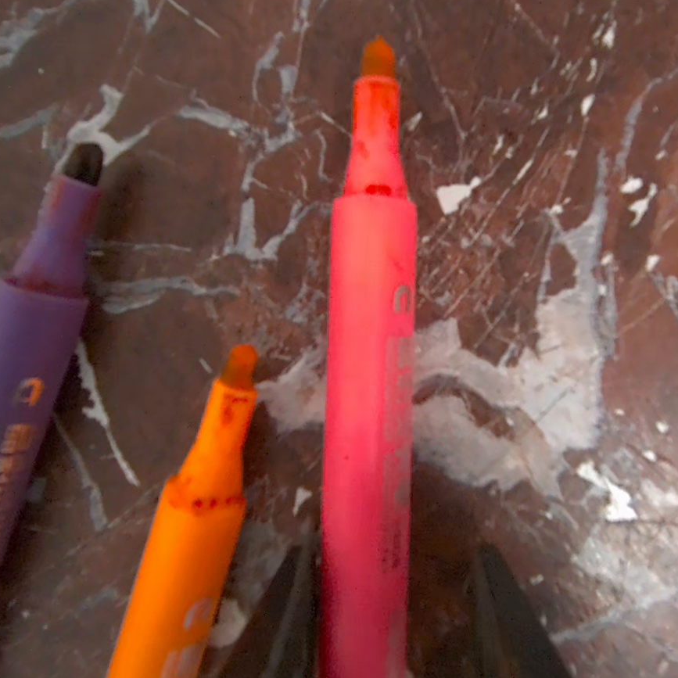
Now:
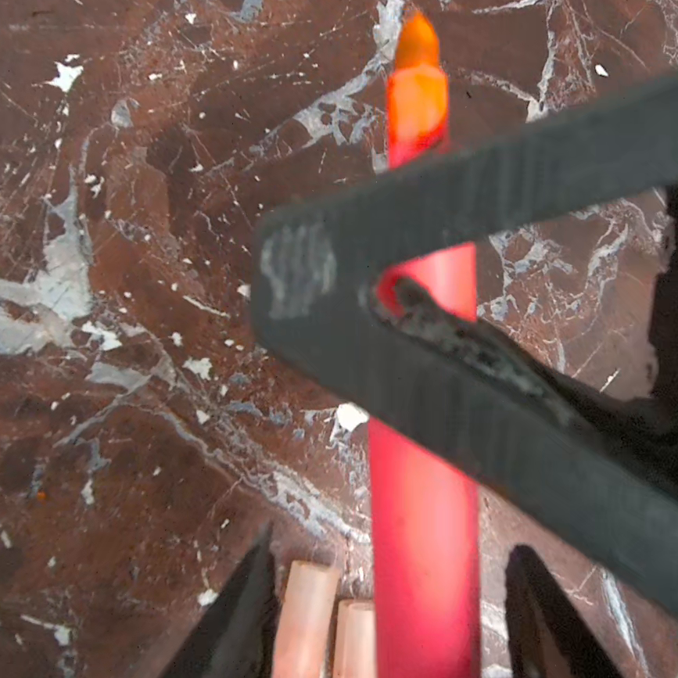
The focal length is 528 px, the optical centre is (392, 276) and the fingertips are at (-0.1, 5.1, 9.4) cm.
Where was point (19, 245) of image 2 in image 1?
[501, 294]
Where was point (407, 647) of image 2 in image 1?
out of view
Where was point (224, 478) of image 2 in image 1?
out of view
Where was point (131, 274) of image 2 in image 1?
[674, 388]
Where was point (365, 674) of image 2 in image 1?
out of view
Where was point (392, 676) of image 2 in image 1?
out of view
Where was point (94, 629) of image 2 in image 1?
out of view
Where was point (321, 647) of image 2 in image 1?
out of view
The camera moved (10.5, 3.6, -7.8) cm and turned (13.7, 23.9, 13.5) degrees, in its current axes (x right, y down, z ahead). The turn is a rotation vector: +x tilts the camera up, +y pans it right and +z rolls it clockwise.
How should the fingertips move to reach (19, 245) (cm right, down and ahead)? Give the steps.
In image 1: (501, 294)
Lens distortion: small
Corrected for the turn = (501, 294) rotated by (-13.7, -23.9, -13.5) degrees = (295, 424)
Shift in x = 295 - 19 = 276 px
Pixels from centre = 295 - 392 = -97 px
Depth = (focal length * move right - pixels from centre * move ahead) / shift = (528 * 10.5 - (-97) * (-7.8)) / 276 = (5544 - 756.6) / 276 = 4787.4 / 276 = 17.3 cm
Right of the camera = (x - centre x) * depth / focal length = (19 - 392) * 17.3 / 528 = -12.2 cm
Down from the camera = (y - centre y) * depth / focal length = (245 - 276) * 17.3 / 528 = -1.0 cm
From the fingertips = (right, down, depth) - fingertips = (-12.2, -1.0, 17.3) - (-0.1, 5.1, 9.4) = (-12.1, -6.1, 7.9) cm
If I closed now, would that point be between the fingertips? no
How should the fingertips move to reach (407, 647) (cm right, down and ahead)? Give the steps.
In image 1: out of view, so can't triangulate
Depth by eye ~ 7.8 cm
Right of the camera ~ 0.2 cm
Down from the camera ~ 5.1 cm
From the fingertips = (right, down, depth) - fingertips = (0.2, 5.1, 7.8) - (-0.1, 5.1, 9.4) = (0.3, 0.0, -1.6) cm
If I closed now, would that point be between the fingertips? yes
